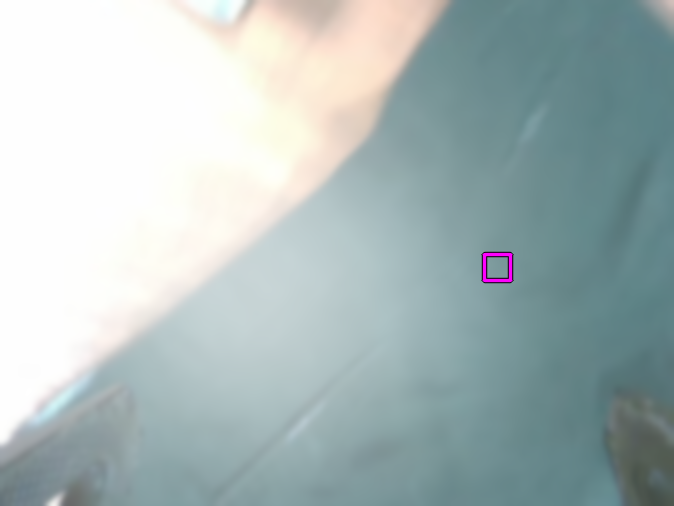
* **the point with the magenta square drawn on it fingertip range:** 25.4 cm
